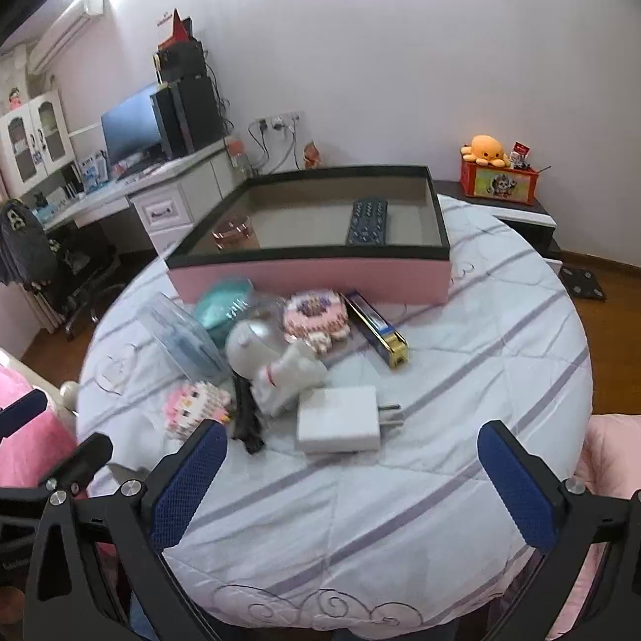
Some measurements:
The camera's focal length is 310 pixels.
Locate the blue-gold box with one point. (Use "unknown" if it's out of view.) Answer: (376, 331)
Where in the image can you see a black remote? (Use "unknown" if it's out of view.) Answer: (369, 227)
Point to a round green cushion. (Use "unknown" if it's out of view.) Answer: unknown
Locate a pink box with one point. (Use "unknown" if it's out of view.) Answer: (307, 279)
